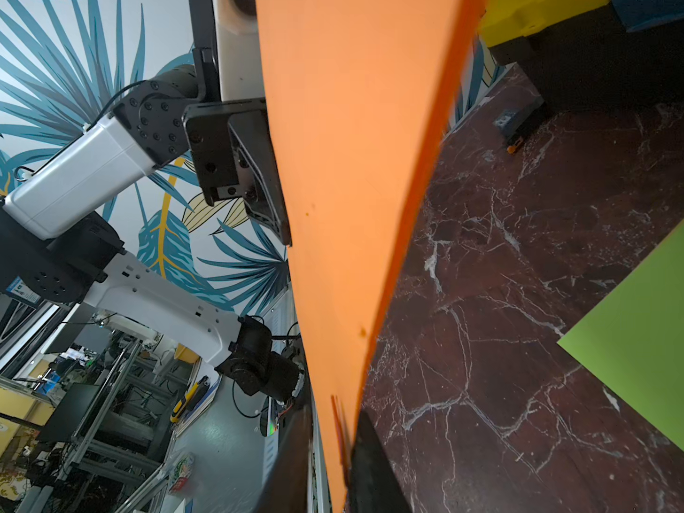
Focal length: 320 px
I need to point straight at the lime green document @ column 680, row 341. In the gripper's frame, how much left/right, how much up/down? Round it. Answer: right 0.24 m and down 0.07 m
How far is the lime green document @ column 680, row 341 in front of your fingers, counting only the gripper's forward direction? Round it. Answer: 0.11 m
